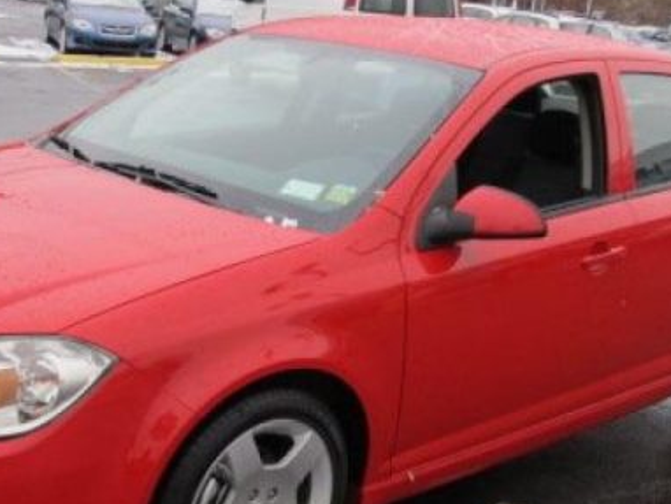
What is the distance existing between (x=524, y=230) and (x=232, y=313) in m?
1.00

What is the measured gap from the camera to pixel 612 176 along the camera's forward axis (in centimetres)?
443

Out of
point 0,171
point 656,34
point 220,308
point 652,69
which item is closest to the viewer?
point 220,308

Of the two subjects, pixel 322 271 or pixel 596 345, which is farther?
pixel 596 345

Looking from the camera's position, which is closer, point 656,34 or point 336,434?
point 336,434

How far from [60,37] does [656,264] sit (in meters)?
21.5

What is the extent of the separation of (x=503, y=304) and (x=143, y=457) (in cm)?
141

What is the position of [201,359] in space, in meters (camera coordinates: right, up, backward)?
(-0.34, -0.27, -3.01)

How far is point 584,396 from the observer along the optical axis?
4.38 meters

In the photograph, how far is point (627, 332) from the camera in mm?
4484

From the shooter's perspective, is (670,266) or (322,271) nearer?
(322,271)

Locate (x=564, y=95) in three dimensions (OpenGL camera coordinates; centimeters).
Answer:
(84, 58, -443)

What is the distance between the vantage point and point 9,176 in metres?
3.93

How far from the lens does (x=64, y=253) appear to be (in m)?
3.18

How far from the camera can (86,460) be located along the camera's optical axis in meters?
2.85

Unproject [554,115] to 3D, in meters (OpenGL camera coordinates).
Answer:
(0.80, 0.51, -4.44)

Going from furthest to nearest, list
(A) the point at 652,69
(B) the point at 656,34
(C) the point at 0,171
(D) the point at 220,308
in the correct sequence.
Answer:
(B) the point at 656,34, (A) the point at 652,69, (C) the point at 0,171, (D) the point at 220,308

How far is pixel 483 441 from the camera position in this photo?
3985 millimetres

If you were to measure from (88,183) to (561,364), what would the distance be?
1.74 metres

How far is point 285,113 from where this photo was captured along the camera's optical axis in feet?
13.9

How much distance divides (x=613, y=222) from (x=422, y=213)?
99cm

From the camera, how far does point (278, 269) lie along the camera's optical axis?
326 centimetres

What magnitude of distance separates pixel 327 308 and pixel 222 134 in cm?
113
